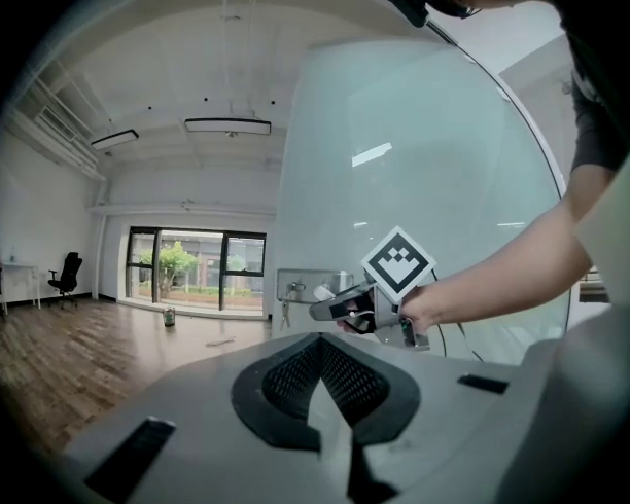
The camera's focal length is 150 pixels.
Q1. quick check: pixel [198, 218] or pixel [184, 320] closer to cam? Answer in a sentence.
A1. Depth-wise, of pixel [198, 218] and pixel [184, 320], the nearer is pixel [184, 320].

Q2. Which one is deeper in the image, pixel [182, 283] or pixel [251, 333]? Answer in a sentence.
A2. Between pixel [251, 333] and pixel [182, 283], the object deeper in the scene is pixel [182, 283].

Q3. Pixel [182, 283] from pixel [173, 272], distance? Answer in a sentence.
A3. A string stretched from pixel [182, 283] to pixel [173, 272] would measure 0.35 m.

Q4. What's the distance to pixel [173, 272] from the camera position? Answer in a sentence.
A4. From where the picture was taken, pixel [173, 272] is about 2.81 m away.

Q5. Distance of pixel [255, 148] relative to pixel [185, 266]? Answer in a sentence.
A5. Taking depth into account, pixel [185, 266] and pixel [255, 148] are 2.96 m apart.

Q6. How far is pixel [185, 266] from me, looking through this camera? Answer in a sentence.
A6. In camera coordinates, pixel [185, 266] has a depth of 2.91 m.

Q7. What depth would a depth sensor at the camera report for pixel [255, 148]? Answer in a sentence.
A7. The range from the camera to pixel [255, 148] is 2.67 m.

